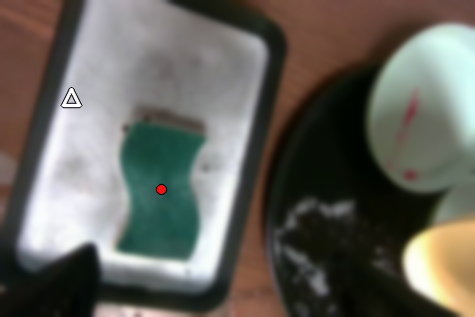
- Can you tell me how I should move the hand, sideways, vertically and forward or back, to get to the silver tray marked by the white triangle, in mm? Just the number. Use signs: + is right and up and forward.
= -121, +13, +169
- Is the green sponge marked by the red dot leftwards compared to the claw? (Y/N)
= Y.
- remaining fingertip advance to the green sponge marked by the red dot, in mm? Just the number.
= 138
